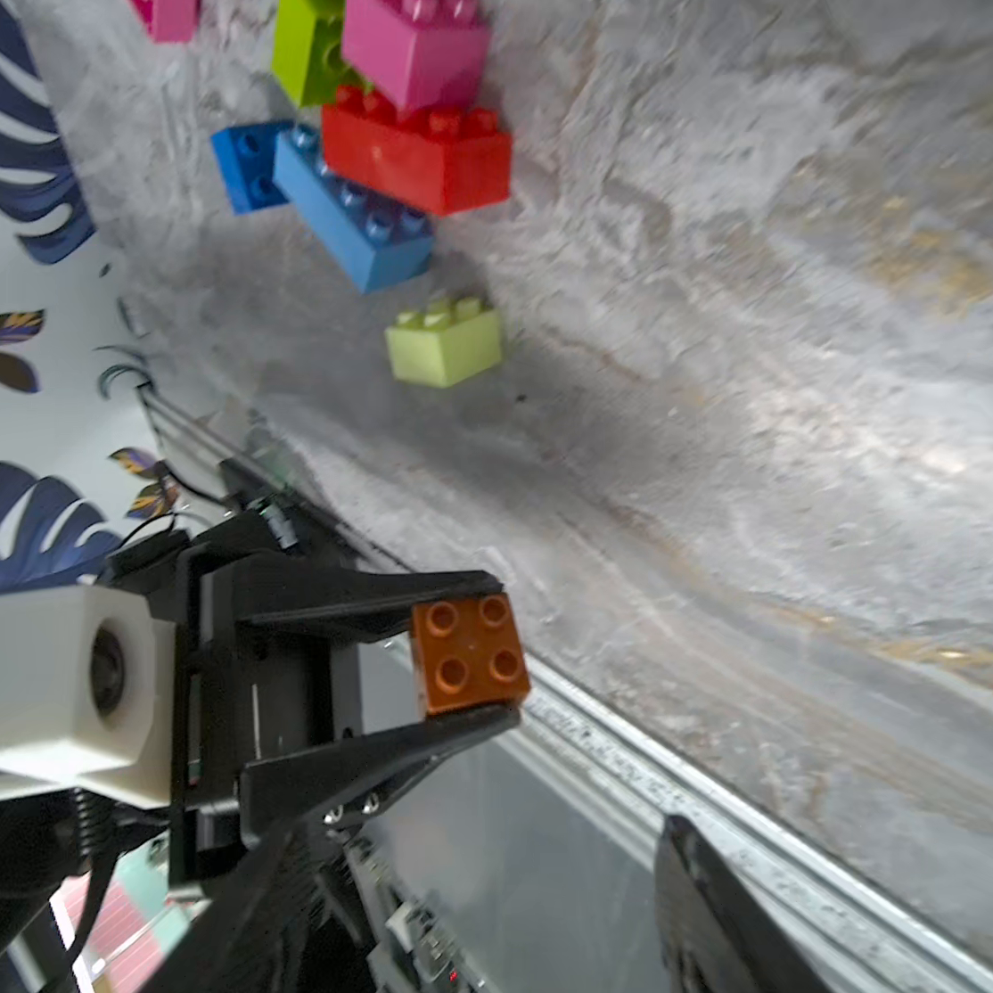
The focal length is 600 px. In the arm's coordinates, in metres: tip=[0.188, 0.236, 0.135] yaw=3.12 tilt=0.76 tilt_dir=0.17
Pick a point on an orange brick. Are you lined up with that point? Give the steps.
Orange brick: pixel (466, 644)
Going straight down, the gripper lands at: (797, 502)
Gap right in the image: about -0.056 m
Gap up in the image: about -0.033 m
Image right, in the arm's axes = (cos(yaw), sin(yaw)) = (cos(3.12), sin(3.12)) = (-1.000, 0.022)
Image up, in the arm's axes = (-sin(yaw), cos(yaw)) = (-0.022, -1.000)
Move = gap right * image right + gap up * image up = -0.056 * (-1.000, 0.022) + (-0.033) * (-0.022, -1.000) = (0.057, 0.032) m
Target = tip + move = (0.188, 0.236) + (0.057, 0.032) = (0.245, 0.268) m
Length of the move = sqrt(0.057^2 + 0.032^2) = 0.065 m
Lined up (within 0.02 m)? 0.065 >= 0.02, so no
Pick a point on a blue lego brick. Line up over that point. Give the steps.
Blue lego brick: pixel (377, 236)
Going straight down, the gripper lands at: (797, 502)
Gap right in the image: about -0.155 m
Gap up in the image: about 0.051 m
Image right, in the arm's axes = (cos(yaw), sin(yaw)) = (cos(3.12), sin(3.12)) = (-1.000, 0.022)
Image up, in the arm's axes = (-sin(yaw), cos(yaw)) = (-0.022, -1.000)
Move = gap right * image right + gap up * image up = -0.155 * (-1.000, 0.022) + 0.051 * (-0.022, -1.000) = (0.154, -0.054) m
Target = tip + move = (0.188, 0.236) + (0.154, -0.054) = (0.342, 0.182) m
Length of the move = sqrt(0.154^2 + (-0.054)^2) = 0.163 m
Already lined up (within 0.02 m)? 0.163 >= 0.02, so no
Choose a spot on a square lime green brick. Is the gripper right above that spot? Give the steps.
Square lime green brick: pixel (442, 343)
Going straight down, the gripper lands at: (797, 502)
Gap right in the image: about -0.123 m
Gap up in the image: about 0.021 m
Image right, in the arm's axes = (cos(yaw), sin(yaw)) = (cos(3.12), sin(3.12)) = (-1.000, 0.022)
Image up, in the arm's axes = (-sin(yaw), cos(yaw)) = (-0.022, -1.000)
Move = gap right * image right + gap up * image up = -0.123 * (-1.000, 0.022) + 0.021 * (-0.022, -1.000) = (0.123, -0.024) m
Target = tip + move = (0.188, 0.236) + (0.123, -0.024) = (0.311, 0.212) m
Length of the move = sqrt(0.123^2 + (-0.024)^2) = 0.125 m
Lined up (within 0.02 m)? 0.125 >= 0.02, so no
